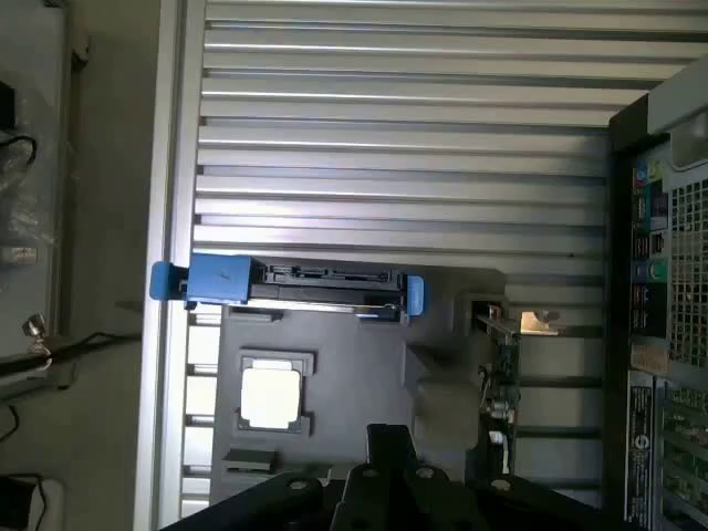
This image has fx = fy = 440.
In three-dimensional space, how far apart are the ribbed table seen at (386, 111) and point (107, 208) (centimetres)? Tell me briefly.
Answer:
The direct distance between the ribbed table seen at (386, 111) and point (107, 208) works out to 112.3cm.
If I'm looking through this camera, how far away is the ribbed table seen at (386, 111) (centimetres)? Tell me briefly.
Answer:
The ribbed table seen at (386, 111) has a depth from the camera of 35.1cm.
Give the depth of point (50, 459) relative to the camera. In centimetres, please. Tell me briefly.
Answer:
Relative to the camera, point (50, 459) sits at a depth of 120.0cm.
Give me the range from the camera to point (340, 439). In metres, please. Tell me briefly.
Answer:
Along the camera's viewing axis, point (340, 439) is 0.334m out.
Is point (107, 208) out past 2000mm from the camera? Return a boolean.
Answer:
false
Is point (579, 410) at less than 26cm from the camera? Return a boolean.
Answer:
false
